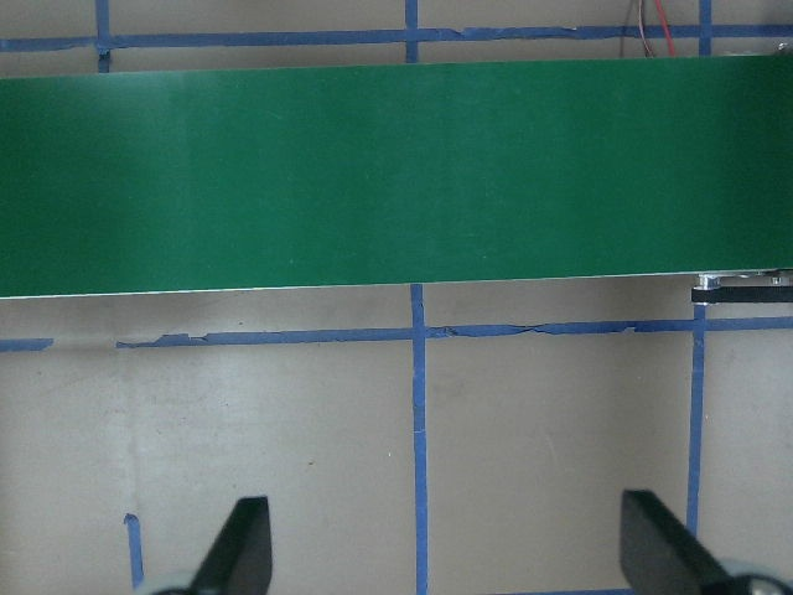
[request] how far ahead along the gripper direction is the green conveyor belt at (372,174)
Measure in inches.
[reply] 10.0
[request] Alignment to the green conveyor belt at (372,174), two components please: lateral and vertical. Measure in inches. Count left and up as positive.
[reply] [1.2, 4.6]
